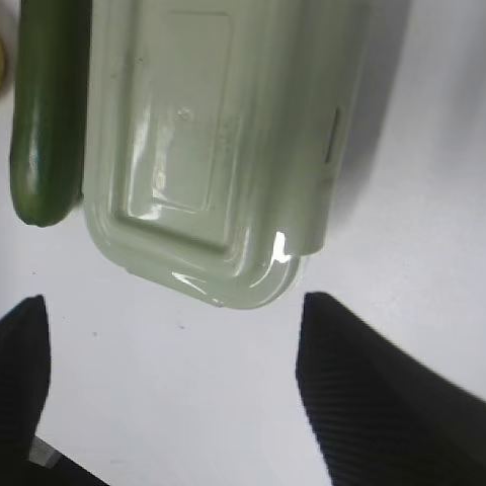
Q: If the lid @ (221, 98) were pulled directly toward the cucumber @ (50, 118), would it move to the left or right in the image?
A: Left
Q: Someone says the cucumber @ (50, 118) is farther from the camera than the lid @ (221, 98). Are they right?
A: Yes
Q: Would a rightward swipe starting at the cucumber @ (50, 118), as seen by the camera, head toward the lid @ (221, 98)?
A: Yes
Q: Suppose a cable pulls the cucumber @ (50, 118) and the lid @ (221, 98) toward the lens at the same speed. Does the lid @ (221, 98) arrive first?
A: Yes
